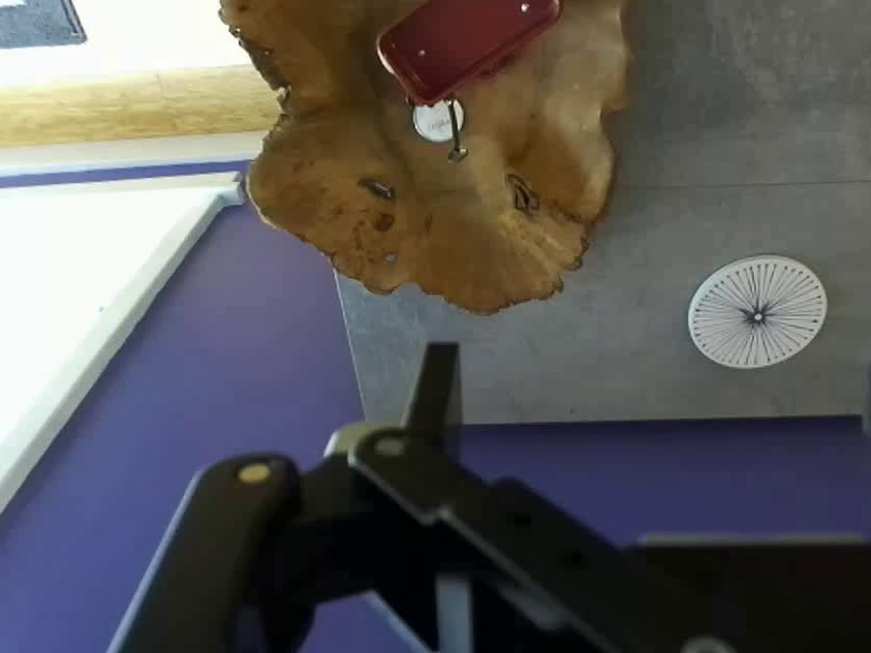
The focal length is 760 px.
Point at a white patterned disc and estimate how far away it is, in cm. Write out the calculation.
Pixel: (759, 300)
Endpoints: (694, 343), (820, 280)
Size in the image = sqrt((820 - 694)^2 + (343 - 280)^2) = 141 px
Actual size ≈ 10.5 cm
Distance = focal length * actual size / size in the image = 760 * 10.5 / 141 = 56.6 cm
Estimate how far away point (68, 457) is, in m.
0.763
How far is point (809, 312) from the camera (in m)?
0.584
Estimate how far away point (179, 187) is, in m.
1.330
